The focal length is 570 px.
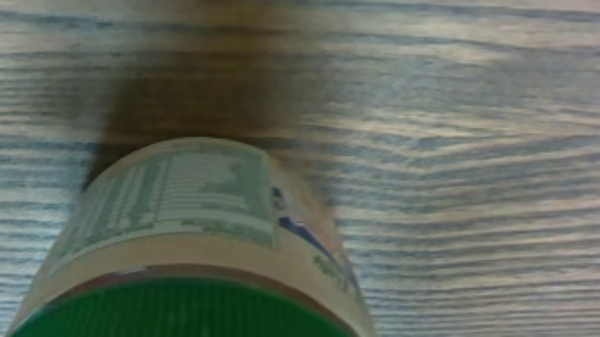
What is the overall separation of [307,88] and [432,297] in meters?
0.067

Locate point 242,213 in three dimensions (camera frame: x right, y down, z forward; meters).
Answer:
(-0.010, 0.007, 0.095)

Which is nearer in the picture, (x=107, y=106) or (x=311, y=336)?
(x=311, y=336)

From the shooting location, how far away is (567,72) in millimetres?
138

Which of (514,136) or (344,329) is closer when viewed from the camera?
(344,329)

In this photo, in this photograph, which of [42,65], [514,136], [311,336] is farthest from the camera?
[514,136]

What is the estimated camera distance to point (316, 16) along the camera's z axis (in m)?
0.126

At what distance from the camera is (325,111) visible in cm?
13.4

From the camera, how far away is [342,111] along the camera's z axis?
134 mm

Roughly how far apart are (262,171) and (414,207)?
1.81 inches

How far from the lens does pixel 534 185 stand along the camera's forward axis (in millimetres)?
148

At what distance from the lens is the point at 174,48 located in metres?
0.123

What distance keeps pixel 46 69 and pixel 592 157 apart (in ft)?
0.423

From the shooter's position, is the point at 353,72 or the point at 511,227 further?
the point at 511,227

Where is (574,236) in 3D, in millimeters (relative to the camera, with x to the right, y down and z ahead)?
(67, 17, 155)

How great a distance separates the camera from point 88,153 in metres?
0.130

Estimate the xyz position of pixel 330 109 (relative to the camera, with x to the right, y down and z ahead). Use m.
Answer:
(0.006, -0.014, 0.134)

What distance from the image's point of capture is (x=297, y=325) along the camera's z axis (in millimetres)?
74

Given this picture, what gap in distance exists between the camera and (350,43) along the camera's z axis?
0.129 m

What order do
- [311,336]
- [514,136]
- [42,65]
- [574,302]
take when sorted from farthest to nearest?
[574,302], [514,136], [42,65], [311,336]

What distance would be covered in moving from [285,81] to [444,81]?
0.118ft

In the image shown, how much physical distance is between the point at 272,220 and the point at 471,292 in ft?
0.265

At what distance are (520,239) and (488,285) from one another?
0.048ft
